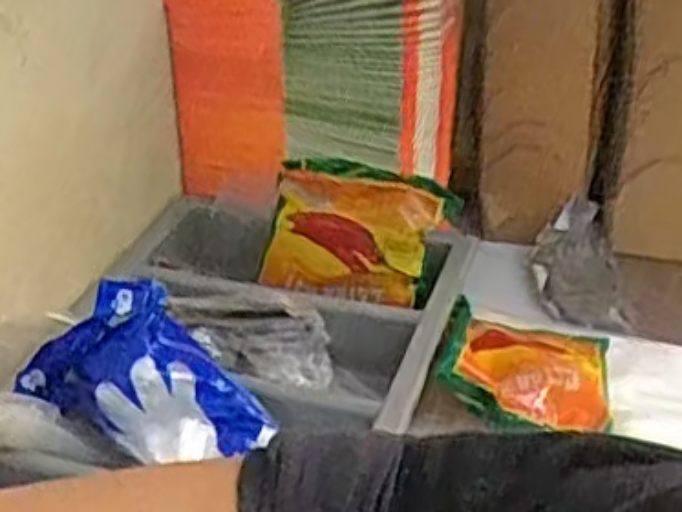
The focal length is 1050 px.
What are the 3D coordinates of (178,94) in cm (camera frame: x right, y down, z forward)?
(-14.9, -14.8, 95.2)

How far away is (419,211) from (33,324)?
30.2cm

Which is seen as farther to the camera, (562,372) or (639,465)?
(562,372)

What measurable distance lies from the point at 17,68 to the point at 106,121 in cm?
14.0

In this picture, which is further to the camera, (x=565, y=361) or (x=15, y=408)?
(x=565, y=361)

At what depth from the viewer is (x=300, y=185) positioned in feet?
2.780

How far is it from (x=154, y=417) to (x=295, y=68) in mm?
353

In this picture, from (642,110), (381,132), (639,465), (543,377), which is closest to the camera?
(639,465)

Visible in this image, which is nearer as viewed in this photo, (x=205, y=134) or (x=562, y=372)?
(x=562, y=372)

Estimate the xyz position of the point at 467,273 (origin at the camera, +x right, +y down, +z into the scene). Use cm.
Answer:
(11.6, 1.6, 97.4)

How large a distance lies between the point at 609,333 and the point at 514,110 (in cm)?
24.4

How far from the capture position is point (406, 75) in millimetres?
880

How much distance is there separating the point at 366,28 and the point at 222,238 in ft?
0.765

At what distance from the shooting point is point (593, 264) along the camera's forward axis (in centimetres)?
102.8

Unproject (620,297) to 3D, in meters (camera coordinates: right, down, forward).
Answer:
(0.268, 0.039, 1.019)

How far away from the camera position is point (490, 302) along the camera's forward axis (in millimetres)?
962

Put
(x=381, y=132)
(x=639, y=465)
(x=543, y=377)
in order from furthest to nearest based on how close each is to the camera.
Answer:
(x=381, y=132) > (x=543, y=377) > (x=639, y=465)

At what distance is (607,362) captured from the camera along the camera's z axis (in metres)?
0.861

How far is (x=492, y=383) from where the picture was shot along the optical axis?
2.505ft

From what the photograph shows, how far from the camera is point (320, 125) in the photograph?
36.38 inches

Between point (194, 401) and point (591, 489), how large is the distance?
16.78 inches

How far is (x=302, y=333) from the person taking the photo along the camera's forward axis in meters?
0.815

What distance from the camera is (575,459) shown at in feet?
1.020
